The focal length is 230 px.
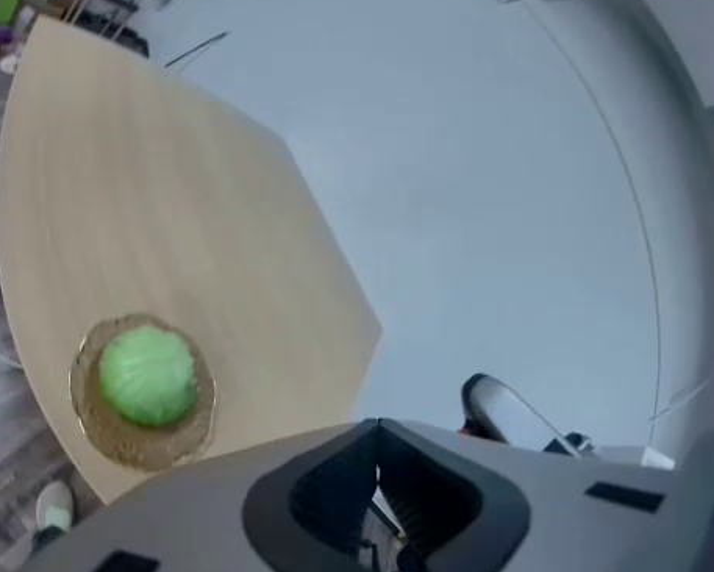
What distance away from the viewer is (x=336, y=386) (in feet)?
1.736

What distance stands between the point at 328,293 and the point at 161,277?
0.494 metres

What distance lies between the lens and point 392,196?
941mm

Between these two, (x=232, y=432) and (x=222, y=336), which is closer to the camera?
(x=232, y=432)

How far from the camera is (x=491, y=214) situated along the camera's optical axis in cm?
85.6

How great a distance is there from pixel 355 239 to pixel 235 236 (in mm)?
622

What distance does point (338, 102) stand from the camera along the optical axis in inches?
35.67

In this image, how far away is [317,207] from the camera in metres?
1.006

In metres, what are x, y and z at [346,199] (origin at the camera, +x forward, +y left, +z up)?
(0.993, 0.049, 0.375)

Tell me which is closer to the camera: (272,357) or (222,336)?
(222,336)

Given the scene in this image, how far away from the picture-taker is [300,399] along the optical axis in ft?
1.336

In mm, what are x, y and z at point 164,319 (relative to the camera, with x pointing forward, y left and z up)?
(256, 246, -39)

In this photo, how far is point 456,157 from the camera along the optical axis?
0.842m

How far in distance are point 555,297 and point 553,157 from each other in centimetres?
60.9

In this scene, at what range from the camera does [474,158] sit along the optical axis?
2.712 feet

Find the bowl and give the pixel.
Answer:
[108, 435]

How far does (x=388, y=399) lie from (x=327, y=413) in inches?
31.82

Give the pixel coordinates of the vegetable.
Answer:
(150, 375)

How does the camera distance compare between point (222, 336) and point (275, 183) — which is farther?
point (275, 183)
